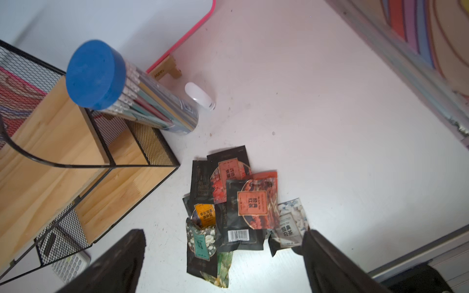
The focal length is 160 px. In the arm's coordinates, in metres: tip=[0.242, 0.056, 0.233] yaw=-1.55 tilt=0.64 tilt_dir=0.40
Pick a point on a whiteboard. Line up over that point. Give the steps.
Whiteboard: pixel (144, 27)
Spot straight below the gripper: (260, 192)
Gap right in the image ~ -0.191 m
Gap up in the image ~ 0.269 m
Image right, in the arm's axes = (cos(yaw), sin(yaw)) = (cos(-1.55), sin(-1.55)) = (0.021, -1.000)
Image up, in the arm's axes = (-sin(yaw), cos(yaw)) = (1.000, 0.021)
Move = gap right * image right + gap up * image up = -0.191 * (0.021, -1.000) + 0.269 * (1.000, 0.021) = (0.265, 0.197) m
New position = tip + move = (0.242, 0.056) + (0.265, 0.197) = (0.507, 0.253) m
Length of the move = sqrt(0.265**2 + 0.197**2) = 0.330 m
Lined up to begin with (within 0.02 m)? 0.330 >= 0.02, so no
